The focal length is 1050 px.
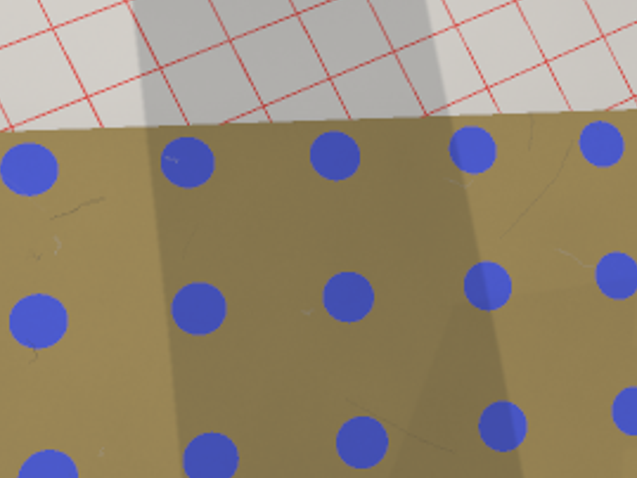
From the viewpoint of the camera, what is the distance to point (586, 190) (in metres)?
0.21

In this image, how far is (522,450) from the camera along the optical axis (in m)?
0.20

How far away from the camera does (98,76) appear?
0.20 meters

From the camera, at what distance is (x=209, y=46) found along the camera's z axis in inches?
8.21

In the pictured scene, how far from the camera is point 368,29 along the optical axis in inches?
8.37

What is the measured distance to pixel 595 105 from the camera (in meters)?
0.21
